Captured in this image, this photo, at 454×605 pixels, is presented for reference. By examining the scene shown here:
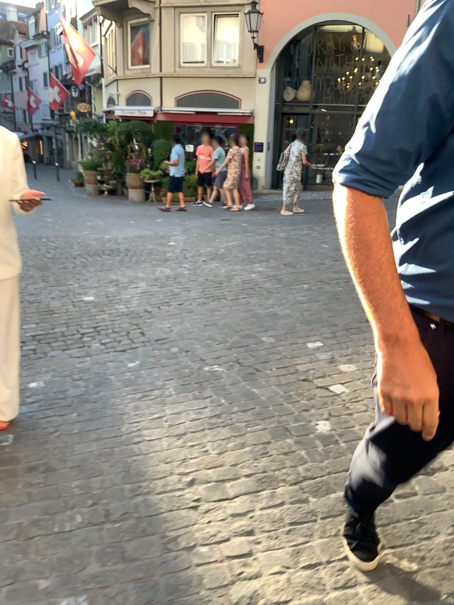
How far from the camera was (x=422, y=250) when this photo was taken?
3.26ft

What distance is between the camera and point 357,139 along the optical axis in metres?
0.93

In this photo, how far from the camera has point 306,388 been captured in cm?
295

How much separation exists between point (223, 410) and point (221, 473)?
561 mm

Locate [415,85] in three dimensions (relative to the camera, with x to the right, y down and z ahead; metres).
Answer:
(0.31, -0.35, 0.84)

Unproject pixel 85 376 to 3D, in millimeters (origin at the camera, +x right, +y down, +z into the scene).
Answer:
(-864, 454, 3188)

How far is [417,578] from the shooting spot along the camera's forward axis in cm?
163

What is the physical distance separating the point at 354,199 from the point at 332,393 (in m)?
2.10

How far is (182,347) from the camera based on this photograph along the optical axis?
11.9 feet

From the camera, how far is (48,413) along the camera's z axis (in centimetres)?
273

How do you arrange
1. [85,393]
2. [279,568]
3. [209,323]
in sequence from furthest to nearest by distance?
[209,323]
[85,393]
[279,568]

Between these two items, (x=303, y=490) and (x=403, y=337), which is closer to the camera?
(x=403, y=337)

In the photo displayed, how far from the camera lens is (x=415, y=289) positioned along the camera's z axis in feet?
3.35

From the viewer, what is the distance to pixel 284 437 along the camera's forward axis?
2461 millimetres

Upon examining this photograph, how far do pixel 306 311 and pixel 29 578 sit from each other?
3.07 m

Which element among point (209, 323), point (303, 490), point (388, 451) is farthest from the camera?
point (209, 323)

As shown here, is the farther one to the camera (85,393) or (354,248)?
(85,393)

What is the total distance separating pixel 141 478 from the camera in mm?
2158

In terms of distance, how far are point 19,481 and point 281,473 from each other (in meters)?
1.08

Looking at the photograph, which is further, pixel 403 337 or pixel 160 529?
pixel 160 529

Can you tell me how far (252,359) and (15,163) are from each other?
72.1 inches

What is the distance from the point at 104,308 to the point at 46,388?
160 centimetres

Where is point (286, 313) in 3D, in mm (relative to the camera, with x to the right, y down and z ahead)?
(493, 93, 4293)
